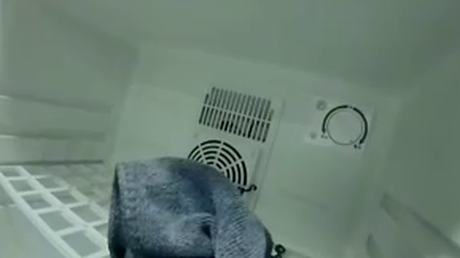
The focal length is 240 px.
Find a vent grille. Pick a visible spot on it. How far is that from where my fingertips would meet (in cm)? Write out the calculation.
Where the fingertips would meet: at (232, 254), depth ≈ 10.7 cm
Vent grille: at (236, 113), depth ≈ 27.6 cm
Ahead = object depth - fingertip depth = 27.6 - 10.7 = 16.9 cm
Right of the fingertips ≈ -0.5 cm
Down from the fingertips ≈ -8.5 cm
Straight-line distance = √(ahead² + right² + down²) = √(16.9² + (-0.5)² + (-8.5)²) = 18.9 cm
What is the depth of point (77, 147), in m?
0.277
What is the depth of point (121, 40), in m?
0.286
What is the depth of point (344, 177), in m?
0.233
